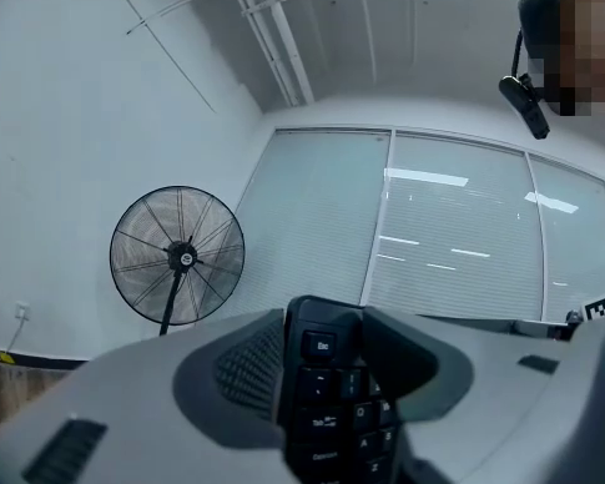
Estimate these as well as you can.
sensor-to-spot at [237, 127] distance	58.0 inches.
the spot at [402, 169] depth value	42.2 inches.
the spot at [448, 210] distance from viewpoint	35.7 inches.
